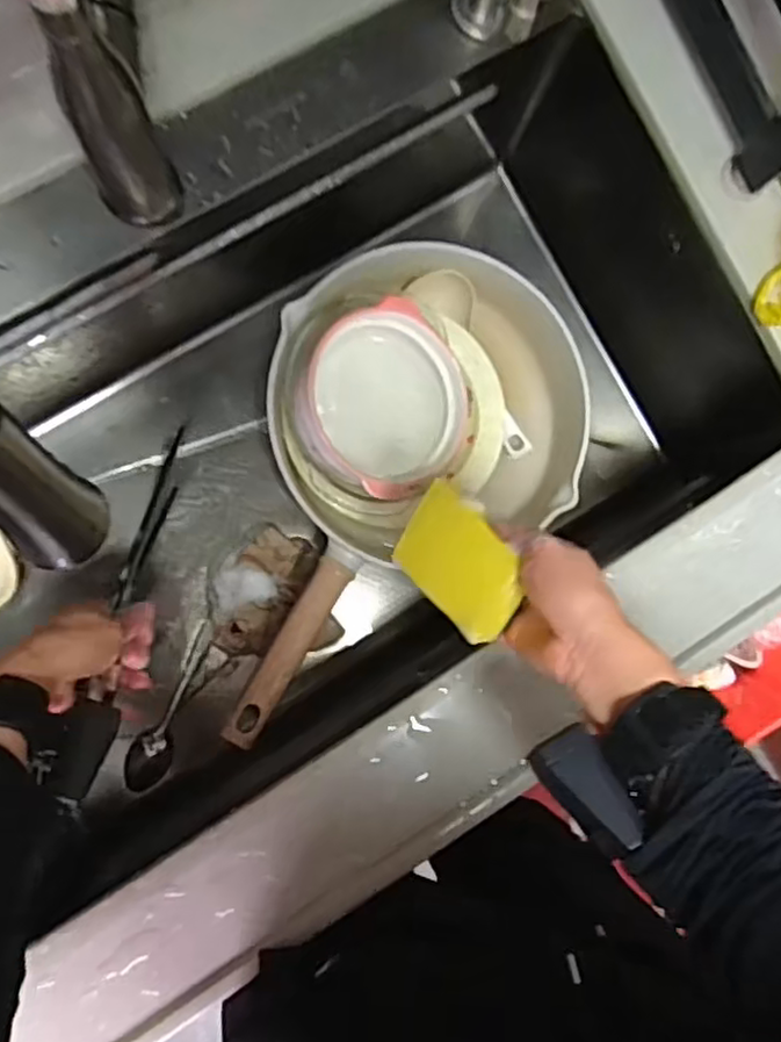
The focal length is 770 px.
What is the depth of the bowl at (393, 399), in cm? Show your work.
Endpoints: (388, 296), (387, 501)
Actual size ~ 18.2 cm
Size in the image = sqrt((388 - 387)**2 + (501 - 296)**2) = 205 px
Distance from the camera = focal length * actual size / size in the image = 770 * 18.2 / 205 = 68.4 cm
